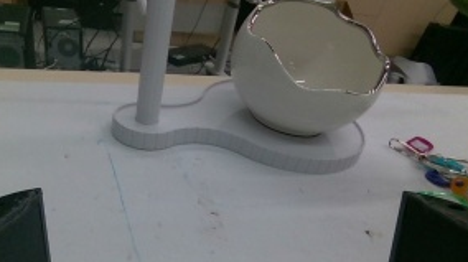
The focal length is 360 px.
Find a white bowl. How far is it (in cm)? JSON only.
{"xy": [310, 65], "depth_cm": 36.8}
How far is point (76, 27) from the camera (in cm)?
149.5
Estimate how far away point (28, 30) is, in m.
1.410
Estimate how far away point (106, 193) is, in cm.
24.8
